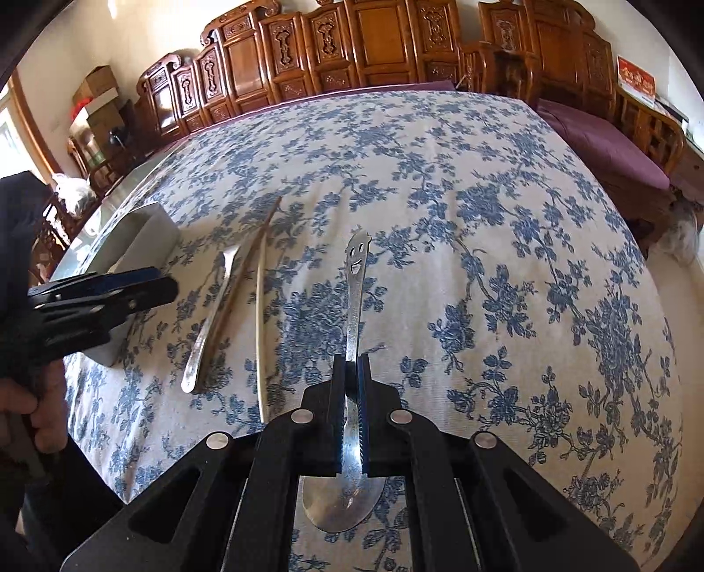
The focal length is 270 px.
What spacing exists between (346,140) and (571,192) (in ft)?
1.028

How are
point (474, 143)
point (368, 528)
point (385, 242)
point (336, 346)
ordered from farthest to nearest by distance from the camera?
point (474, 143)
point (385, 242)
point (336, 346)
point (368, 528)

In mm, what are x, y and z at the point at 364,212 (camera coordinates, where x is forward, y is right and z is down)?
(245, 13, -79)

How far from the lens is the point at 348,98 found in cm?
50.3

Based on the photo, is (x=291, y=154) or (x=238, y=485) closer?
(x=238, y=485)

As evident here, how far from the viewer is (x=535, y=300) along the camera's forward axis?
0.530ft

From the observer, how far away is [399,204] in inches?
9.57

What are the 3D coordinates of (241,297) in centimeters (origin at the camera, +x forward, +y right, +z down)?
(21.6, -9.1, 0.0)

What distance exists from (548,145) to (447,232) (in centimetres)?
28.9

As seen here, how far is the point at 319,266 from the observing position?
21.6cm

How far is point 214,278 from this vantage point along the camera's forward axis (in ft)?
0.775

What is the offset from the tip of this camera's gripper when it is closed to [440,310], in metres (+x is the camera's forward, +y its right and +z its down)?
(0.045, 0.059, -0.028)

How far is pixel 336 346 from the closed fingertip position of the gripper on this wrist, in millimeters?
47

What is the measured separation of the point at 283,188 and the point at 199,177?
21.5 cm

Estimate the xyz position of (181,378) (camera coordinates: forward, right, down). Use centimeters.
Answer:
(18.1, -13.7, 6.6)

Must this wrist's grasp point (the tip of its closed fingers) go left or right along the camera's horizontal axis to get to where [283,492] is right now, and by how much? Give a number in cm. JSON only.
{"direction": "left", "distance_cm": 1.7}

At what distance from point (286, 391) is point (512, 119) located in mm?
530

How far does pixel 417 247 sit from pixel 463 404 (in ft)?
0.405

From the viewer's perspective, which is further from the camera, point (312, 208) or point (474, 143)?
point (474, 143)

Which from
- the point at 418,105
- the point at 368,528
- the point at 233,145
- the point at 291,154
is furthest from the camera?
the point at 233,145

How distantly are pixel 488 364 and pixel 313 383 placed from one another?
0.110m

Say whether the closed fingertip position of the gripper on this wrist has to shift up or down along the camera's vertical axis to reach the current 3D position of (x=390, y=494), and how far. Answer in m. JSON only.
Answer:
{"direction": "down", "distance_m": 0.070}

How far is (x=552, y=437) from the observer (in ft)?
0.362

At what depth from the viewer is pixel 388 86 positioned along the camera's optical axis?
0.887 m

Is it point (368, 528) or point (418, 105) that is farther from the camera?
point (418, 105)

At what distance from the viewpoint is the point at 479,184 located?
24.2 cm

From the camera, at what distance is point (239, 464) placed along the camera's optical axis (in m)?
0.065
